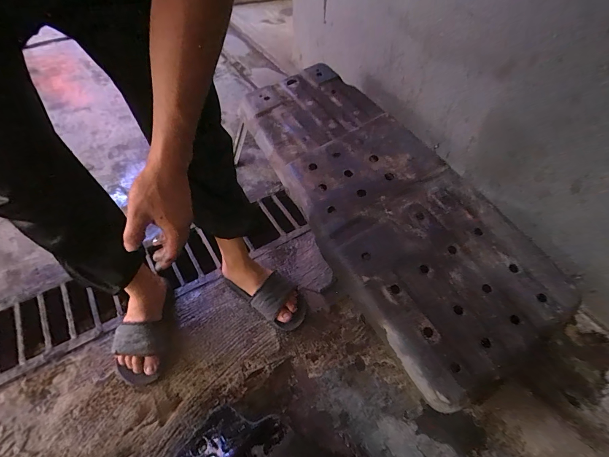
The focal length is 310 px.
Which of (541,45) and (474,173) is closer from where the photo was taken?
(541,45)

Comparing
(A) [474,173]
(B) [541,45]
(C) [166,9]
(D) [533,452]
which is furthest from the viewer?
(A) [474,173]

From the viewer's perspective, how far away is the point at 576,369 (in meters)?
0.700

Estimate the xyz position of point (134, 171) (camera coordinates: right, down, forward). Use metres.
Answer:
(-0.560, -0.187, 1.035)

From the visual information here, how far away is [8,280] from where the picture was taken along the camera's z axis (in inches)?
30.79

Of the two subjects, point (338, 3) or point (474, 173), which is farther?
point (338, 3)

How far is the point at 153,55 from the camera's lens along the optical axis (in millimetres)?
348

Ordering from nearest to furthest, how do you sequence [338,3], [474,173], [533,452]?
[533,452] < [474,173] < [338,3]

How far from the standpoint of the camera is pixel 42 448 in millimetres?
581

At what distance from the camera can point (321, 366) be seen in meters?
0.693

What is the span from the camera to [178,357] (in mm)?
690

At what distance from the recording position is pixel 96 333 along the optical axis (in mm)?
718

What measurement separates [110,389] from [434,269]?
72.6cm

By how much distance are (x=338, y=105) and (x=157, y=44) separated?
2.219ft

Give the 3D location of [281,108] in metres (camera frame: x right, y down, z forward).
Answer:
(-0.068, -0.364, 0.950)

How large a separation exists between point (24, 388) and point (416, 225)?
90.5 cm

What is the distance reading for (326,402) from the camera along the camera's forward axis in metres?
0.652

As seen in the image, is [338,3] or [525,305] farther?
[338,3]

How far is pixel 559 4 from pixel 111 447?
1029 mm

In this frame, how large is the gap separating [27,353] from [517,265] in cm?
107.9

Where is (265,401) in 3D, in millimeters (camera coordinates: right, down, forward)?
(-80, 356, 646)

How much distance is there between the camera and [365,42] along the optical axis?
1.057 metres

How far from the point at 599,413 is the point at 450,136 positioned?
721 mm
